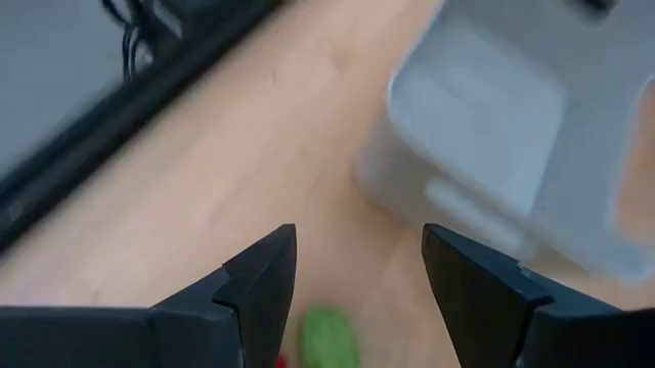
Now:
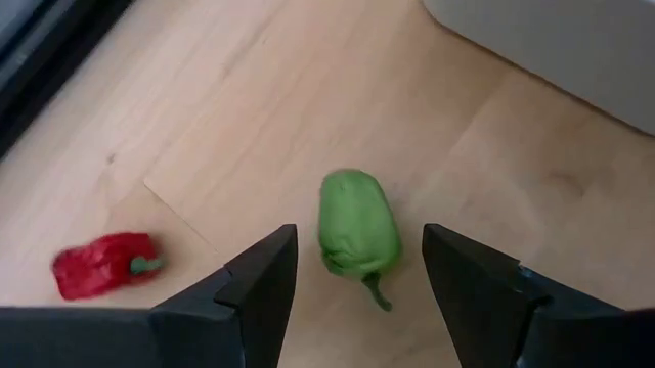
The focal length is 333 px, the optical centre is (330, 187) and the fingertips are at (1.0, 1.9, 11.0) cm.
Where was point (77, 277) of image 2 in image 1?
out of view
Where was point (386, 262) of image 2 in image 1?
out of view
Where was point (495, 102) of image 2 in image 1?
[401, 251]
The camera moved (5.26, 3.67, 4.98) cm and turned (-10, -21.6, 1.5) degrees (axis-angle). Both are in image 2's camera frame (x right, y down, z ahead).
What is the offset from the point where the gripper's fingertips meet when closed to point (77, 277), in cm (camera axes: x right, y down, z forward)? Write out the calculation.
Same point in image 1: out of view, so can't triangulate
Estimated depth: about 11.8 cm
Right of the camera = (x - centre x) * depth / focal length = (77 - 330) * 11.8 / 333 = -9.0 cm
Down from the camera = (y - centre y) * depth / focal length = (277 - 187) * 11.8 / 333 = 3.2 cm
Offset = (right, down, depth) - fingertips = (-9.0, 3.2, 11.8) - (1.0, 1.9, 11.0) = (-10.0, 1.3, 0.8) cm
Between the fingers? no
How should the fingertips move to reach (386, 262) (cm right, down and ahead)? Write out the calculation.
Same point in image 1: out of view, so can't triangulate
Estimated depth: about 10.2 cm
Right of the camera = (x - centre x) * depth / focal length = (386 - 330) * 10.2 / 333 = 1.7 cm
Down from the camera = (y - centre y) * depth / focal length = (262 - 187) * 10.2 / 333 = 2.3 cm
Offset = (right, down, depth) - fingertips = (1.7, 2.3, 10.2) - (1.0, 1.9, 11.0) = (0.7, 0.4, -0.8) cm
Between the fingers? yes
